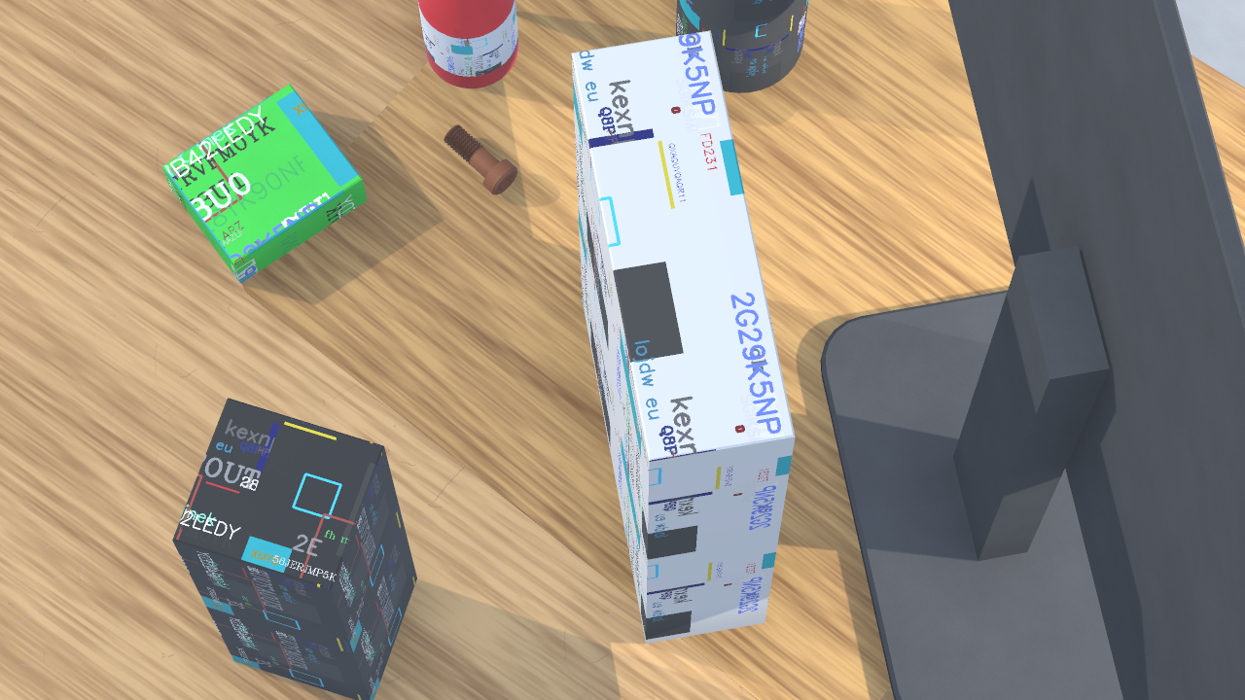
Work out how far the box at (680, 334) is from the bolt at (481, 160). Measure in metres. 0.36 m
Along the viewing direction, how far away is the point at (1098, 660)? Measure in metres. 1.46 m
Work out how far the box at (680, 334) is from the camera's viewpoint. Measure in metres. 1.21 m
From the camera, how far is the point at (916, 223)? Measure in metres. 1.55 m
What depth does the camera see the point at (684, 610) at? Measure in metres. 1.42 m
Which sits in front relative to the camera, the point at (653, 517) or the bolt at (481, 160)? The point at (653, 517)
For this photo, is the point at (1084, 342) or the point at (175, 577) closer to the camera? The point at (1084, 342)
